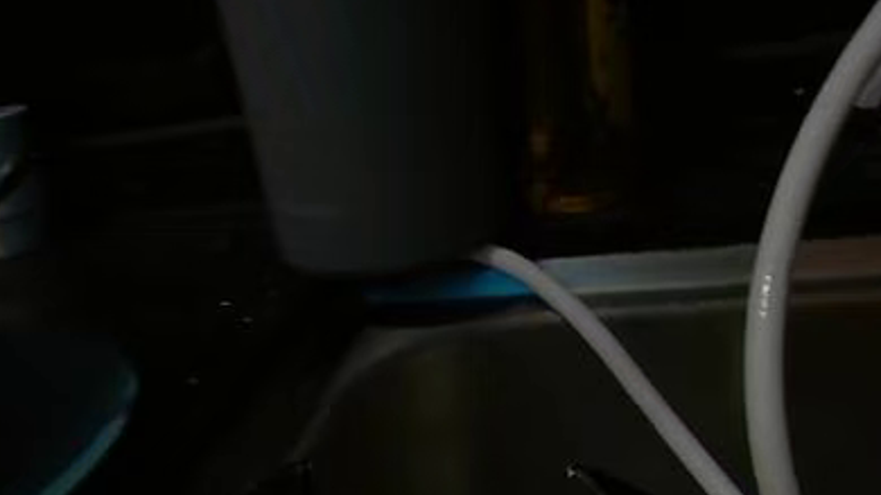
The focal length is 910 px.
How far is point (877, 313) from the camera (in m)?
0.384
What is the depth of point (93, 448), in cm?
25.5
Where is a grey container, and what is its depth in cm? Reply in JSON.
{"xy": [358, 5], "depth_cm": 36.0}
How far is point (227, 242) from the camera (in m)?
0.505
